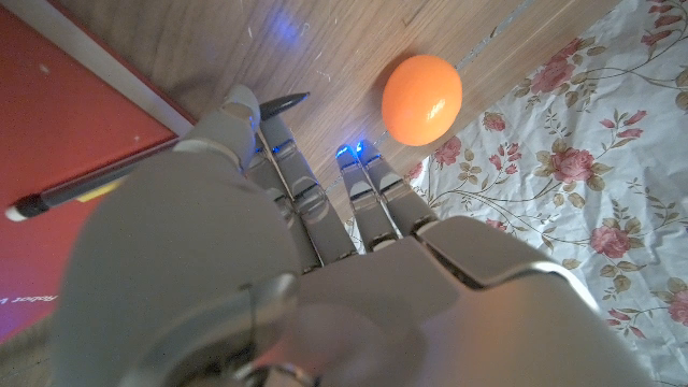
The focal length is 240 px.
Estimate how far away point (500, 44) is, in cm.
30.5
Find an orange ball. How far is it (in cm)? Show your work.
Pixel: (421, 99)
Opposite edges: (382, 100), (461, 100)
Size in the image = 461 - 382 = 79 px
True size: about 7.0 cm
Distance = focal length * true size / size in the image = 240 * 7.0 / 79 = 21.3 cm
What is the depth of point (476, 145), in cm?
51.1
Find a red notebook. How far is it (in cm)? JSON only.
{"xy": [65, 98], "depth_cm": 9.0}
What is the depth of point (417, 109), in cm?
21.1
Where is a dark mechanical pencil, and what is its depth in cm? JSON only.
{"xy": [65, 194], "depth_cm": 11.9}
